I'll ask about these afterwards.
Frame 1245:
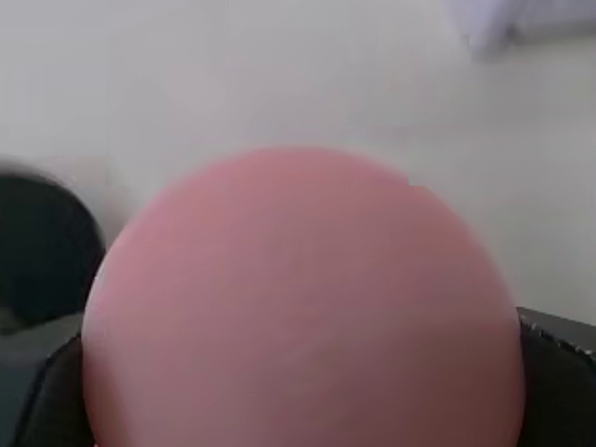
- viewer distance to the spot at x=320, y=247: 3.3 in
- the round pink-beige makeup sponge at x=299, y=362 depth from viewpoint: 3.2 in
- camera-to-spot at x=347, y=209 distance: 3.4 in
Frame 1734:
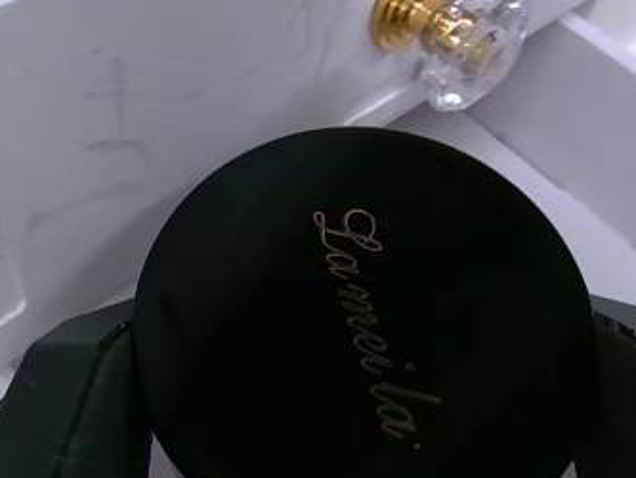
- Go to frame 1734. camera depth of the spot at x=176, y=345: 3.1 in
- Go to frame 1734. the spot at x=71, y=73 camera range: 3.1 in
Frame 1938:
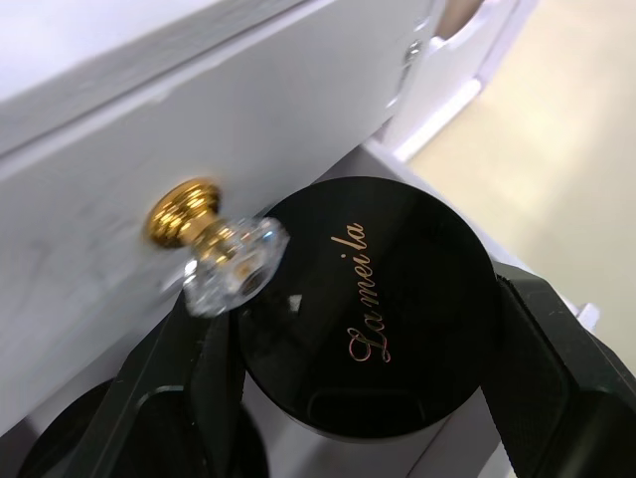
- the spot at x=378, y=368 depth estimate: 2.7 in
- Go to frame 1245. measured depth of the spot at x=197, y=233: 3.4 in
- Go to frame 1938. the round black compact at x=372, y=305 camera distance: 2.9 in
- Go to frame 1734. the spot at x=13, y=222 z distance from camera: 3.4 in
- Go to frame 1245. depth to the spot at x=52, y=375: 2.9 in
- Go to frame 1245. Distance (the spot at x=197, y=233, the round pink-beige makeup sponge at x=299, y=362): 0.7 in
